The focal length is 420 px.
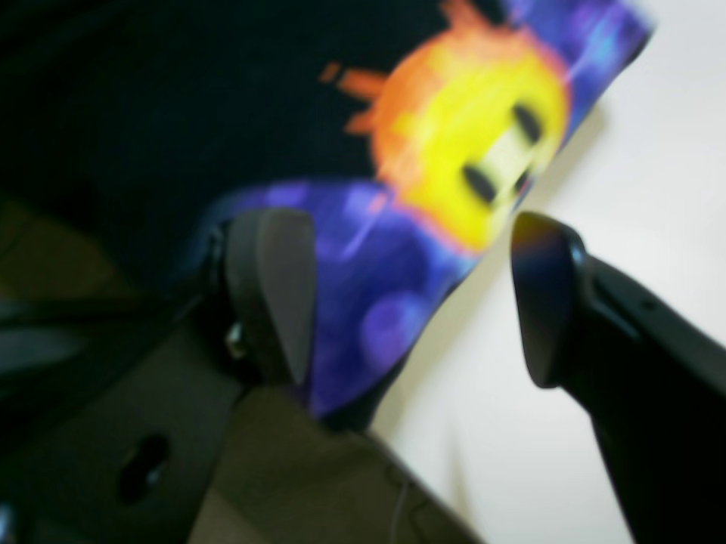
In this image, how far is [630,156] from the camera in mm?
198

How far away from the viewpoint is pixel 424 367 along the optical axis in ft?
0.622

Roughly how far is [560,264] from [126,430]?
80 millimetres

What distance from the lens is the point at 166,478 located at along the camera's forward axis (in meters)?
0.072

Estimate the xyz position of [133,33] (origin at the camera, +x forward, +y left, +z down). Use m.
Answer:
(0.196, 0.100, -0.106)

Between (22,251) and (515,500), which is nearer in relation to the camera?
(515,500)

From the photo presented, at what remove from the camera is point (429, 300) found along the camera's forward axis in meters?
0.141

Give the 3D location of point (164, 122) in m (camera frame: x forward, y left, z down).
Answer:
(0.186, 0.083, -0.063)

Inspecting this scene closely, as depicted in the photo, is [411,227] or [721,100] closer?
[411,227]

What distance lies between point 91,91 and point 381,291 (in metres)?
0.158

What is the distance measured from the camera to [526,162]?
15.4 cm

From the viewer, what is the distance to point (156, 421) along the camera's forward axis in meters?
0.070

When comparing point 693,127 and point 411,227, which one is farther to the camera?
point 693,127

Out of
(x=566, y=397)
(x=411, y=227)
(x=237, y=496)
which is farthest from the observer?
(x=237, y=496)

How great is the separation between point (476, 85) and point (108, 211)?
0.156m

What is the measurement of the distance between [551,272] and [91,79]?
208 mm

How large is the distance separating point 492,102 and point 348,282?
3.53 inches

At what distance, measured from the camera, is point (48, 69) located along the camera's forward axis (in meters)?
0.196

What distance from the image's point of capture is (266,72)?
18.4 centimetres

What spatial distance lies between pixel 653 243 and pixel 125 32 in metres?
0.269

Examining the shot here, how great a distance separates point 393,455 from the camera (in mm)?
188

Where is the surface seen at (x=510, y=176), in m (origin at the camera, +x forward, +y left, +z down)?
(0.152, -0.056, -0.036)

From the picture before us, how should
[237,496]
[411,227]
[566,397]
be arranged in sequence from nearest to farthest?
[411,227], [566,397], [237,496]
